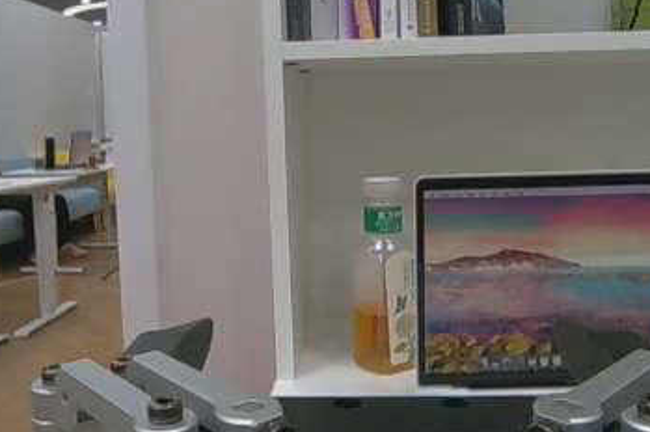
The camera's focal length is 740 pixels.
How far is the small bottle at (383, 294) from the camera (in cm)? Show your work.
Real size ≈ 20.2 cm
Opposite edges: (383, 177), (383, 373)
Size in the image = 373 - 177 = 196 px
Distance = focal length · real size / size in the image = 740 · 20.2 / 196 = 76.3 cm
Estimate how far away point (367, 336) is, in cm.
76.0
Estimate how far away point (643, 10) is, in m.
0.91
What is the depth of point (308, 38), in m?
0.80
